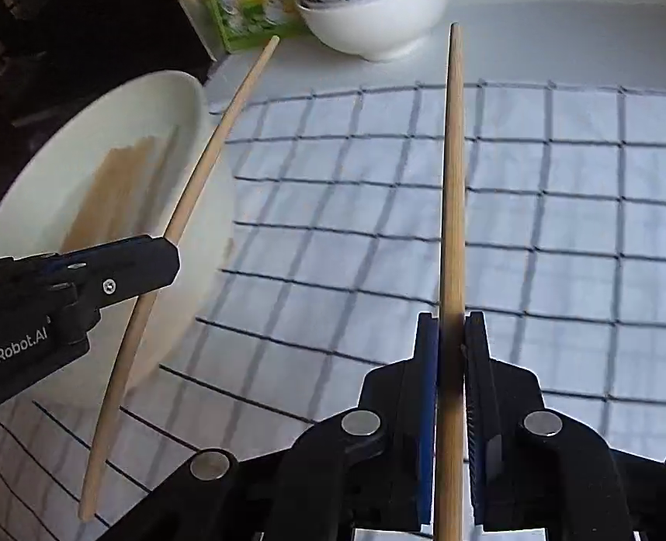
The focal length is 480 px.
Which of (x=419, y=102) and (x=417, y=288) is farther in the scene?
(x=419, y=102)

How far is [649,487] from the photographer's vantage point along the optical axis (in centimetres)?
6.0

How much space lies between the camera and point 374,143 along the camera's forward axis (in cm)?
32.3

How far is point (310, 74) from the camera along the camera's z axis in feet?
1.402

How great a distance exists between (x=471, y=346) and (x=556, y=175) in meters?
0.197

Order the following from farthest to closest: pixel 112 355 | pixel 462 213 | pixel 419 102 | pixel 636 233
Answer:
pixel 419 102, pixel 112 355, pixel 636 233, pixel 462 213

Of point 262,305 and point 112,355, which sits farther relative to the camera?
point 262,305

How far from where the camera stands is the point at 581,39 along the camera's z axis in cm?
31.8

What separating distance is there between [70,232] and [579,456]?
1.425 feet

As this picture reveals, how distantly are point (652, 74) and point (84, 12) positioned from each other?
0.639 meters

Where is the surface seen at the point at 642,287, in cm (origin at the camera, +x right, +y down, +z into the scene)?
(15.1, 1.2, 20.1)

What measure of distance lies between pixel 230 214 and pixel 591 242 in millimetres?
229

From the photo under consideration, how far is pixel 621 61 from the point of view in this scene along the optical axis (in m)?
0.289

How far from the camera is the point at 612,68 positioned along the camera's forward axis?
28.9cm

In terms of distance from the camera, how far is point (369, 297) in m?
0.264

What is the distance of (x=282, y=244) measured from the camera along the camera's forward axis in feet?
1.028

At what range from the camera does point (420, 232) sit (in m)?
0.274

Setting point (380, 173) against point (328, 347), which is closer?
point (328, 347)

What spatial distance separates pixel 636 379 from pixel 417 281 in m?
0.125

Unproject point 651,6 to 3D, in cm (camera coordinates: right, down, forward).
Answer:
(27.6, -23.8, 30.8)

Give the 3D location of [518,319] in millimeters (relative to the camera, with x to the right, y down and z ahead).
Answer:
(90, 25, 223)

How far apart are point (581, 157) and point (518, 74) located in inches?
4.31

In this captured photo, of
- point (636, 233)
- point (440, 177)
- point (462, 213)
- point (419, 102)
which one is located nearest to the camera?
point (462, 213)
